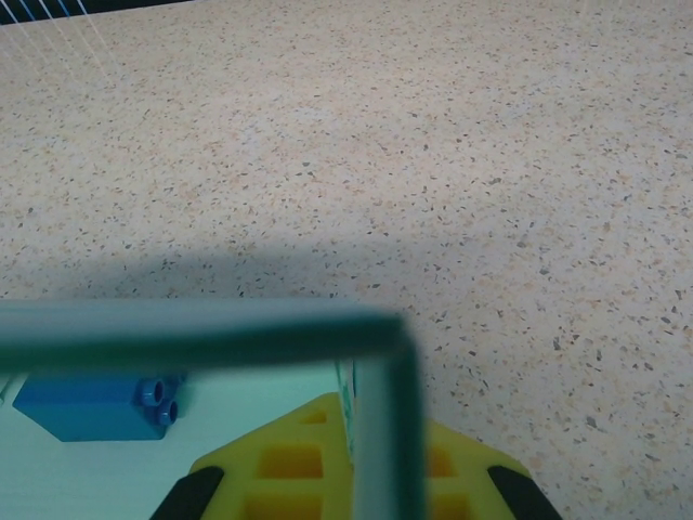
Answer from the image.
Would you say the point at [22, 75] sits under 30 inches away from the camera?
Yep.

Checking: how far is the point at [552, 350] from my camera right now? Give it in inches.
6.9 inches.

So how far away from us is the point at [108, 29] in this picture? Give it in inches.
15.3 inches.

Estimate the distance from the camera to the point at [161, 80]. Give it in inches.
12.9 inches.

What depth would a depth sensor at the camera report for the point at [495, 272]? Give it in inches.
7.8 inches.

